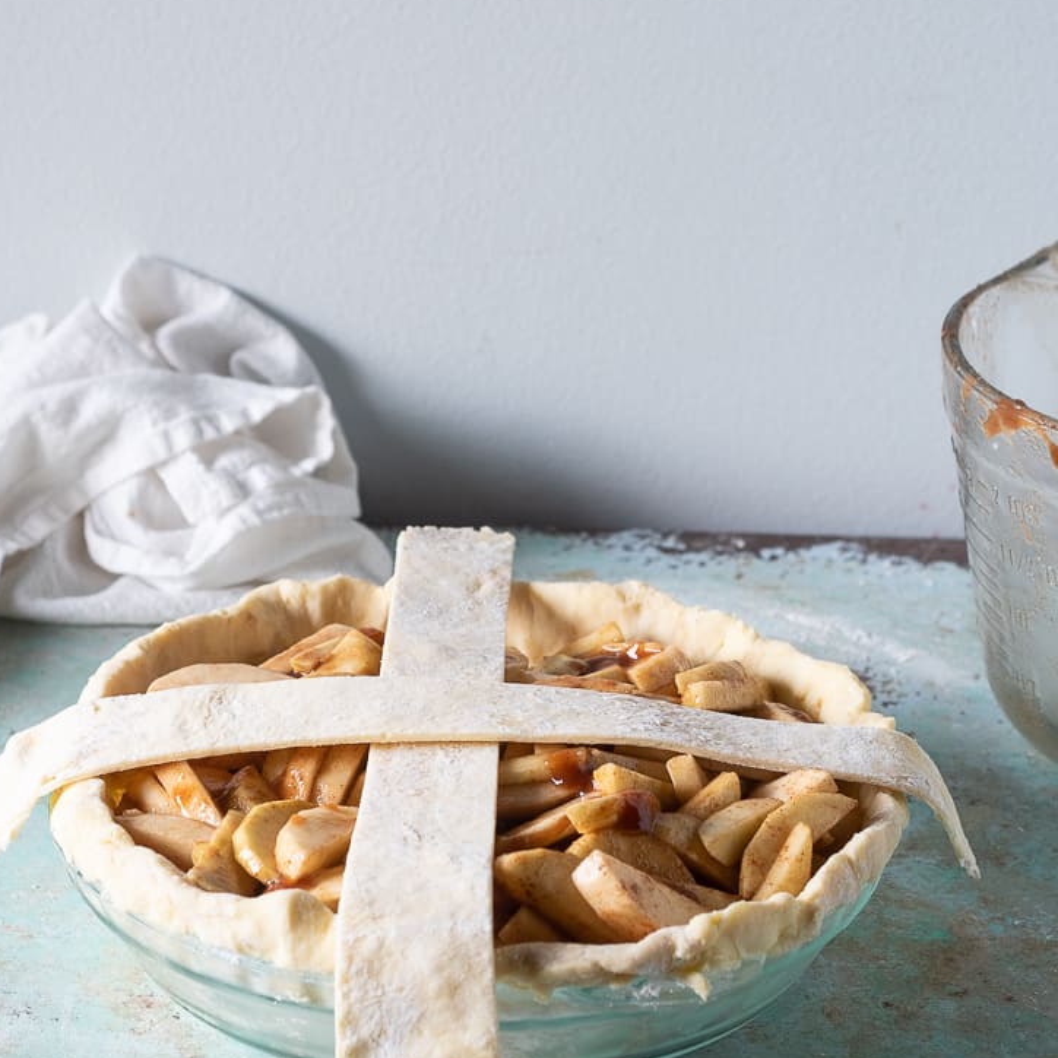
- What would a ruler say the pie filling located at (548, 801) is, lengthwise?
- Around 0.221 m, longest side.
